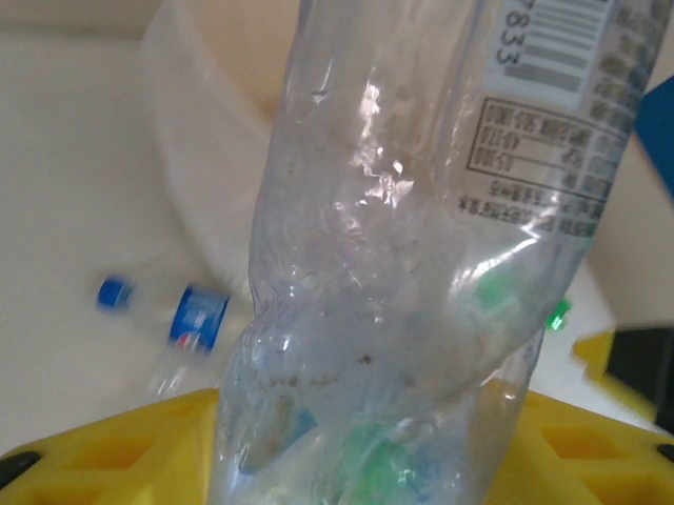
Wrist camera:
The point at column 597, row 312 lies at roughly sixty-six centimetres from the camera.
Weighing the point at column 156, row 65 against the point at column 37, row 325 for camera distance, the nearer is the point at column 156, row 65.
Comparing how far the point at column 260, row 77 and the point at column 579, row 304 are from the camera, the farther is the point at column 579, row 304.
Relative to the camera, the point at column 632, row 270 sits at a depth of sixty-eight centimetres.
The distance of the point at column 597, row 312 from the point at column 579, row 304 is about four centimetres.
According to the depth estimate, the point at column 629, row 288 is sixty-nine centimetres from the camera.
